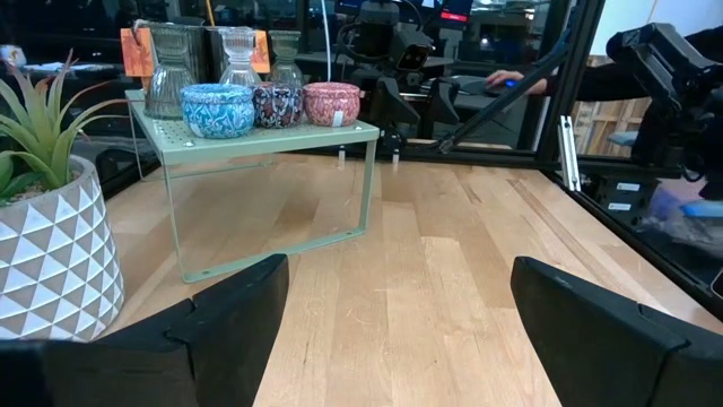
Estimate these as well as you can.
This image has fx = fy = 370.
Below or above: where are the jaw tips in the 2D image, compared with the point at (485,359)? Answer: Above
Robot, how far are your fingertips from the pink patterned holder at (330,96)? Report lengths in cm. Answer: Roughly 30.4 centimeters
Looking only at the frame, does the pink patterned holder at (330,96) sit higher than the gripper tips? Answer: Yes
